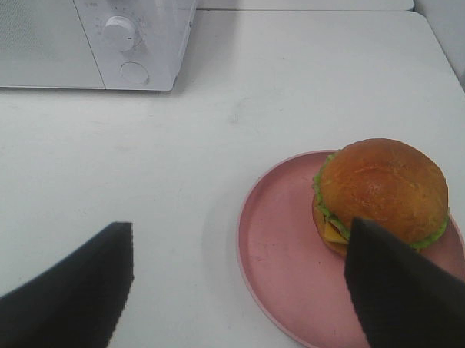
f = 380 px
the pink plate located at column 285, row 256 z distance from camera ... 381 millimetres
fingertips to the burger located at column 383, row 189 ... 215 millimetres
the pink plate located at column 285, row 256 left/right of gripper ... right
